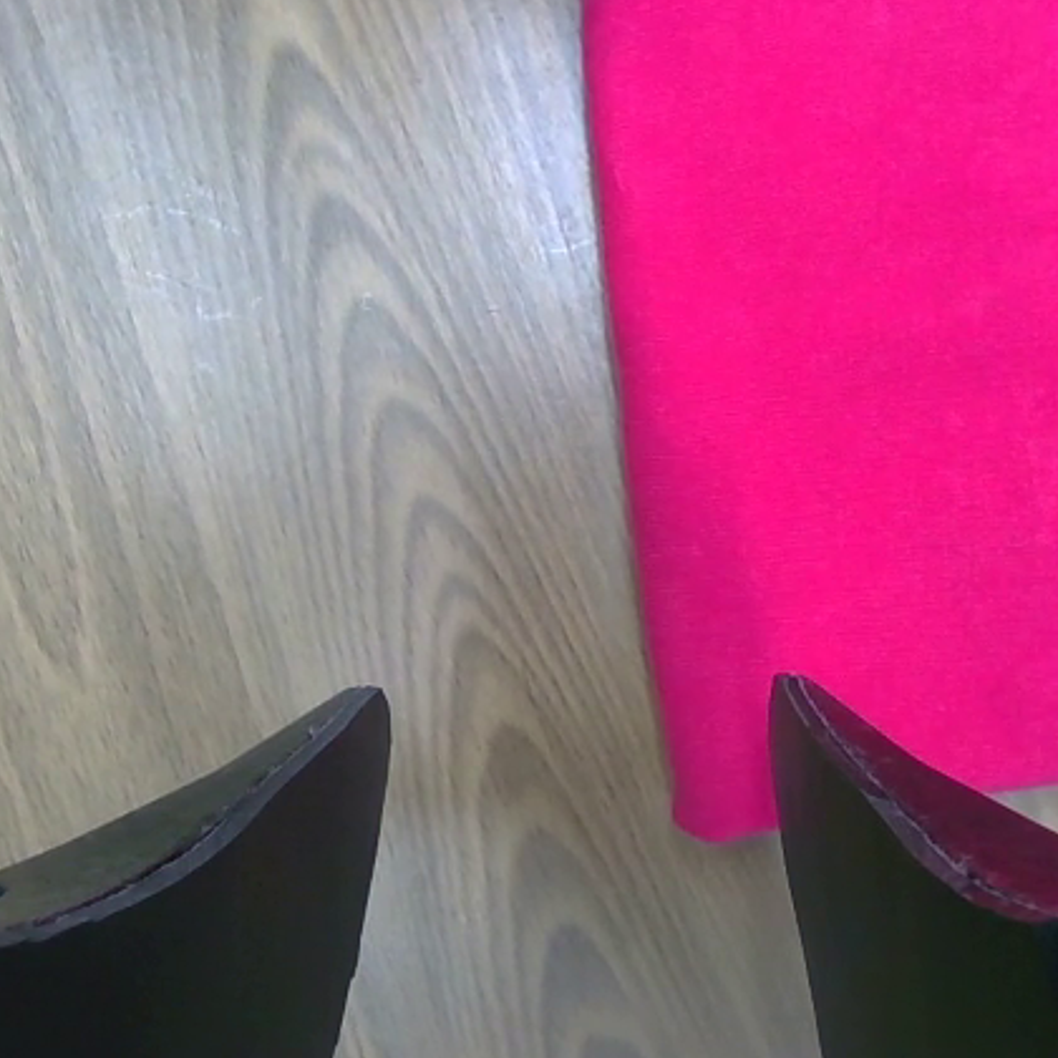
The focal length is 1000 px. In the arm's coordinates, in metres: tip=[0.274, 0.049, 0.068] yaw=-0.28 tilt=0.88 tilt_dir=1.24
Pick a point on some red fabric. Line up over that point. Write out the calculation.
Red fabric: pixel (1011, 263)
Spot straight below the gripper: (571, 670)
Offset right in the picture ≈ 0.084 m
Offset up in the picture ≈ 0.075 m
Picture right, in the arm's axes = (cos(yaw), sin(yaw)) = (cos(-0.28), sin(-0.28)) = (0.961, -0.276)
Picture up, in the arm's axes = (-sin(yaw), cos(yaw)) = (0.276, 0.961)
Move = offset right * picture right + offset up * picture up = 0.084 * (0.961, -0.276) + 0.075 * (0.276, 0.961) = (0.101, 0.049) m
Target = tip + move = (0.274, 0.049) + (0.101, 0.049) = (0.375, 0.098) m
Length of the move = sqrt(0.101^2 + 0.049^2) = 0.112 m
Lined up to begin with (within 0.02 m)? 0.112 >= 0.02, so no
